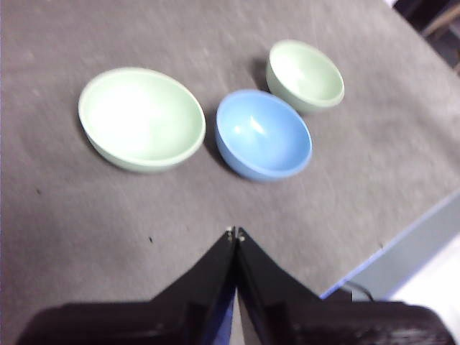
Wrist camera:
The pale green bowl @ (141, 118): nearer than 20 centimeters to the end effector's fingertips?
No
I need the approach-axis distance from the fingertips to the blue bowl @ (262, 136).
36.2 centimeters from the fingertips.
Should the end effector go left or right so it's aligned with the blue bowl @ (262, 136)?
From what I can see, right.
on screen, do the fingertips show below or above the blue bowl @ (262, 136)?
The fingertips appear below the blue bowl @ (262, 136) in the image.
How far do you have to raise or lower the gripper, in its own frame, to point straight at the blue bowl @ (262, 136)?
Shift 4.7 centimeters down.
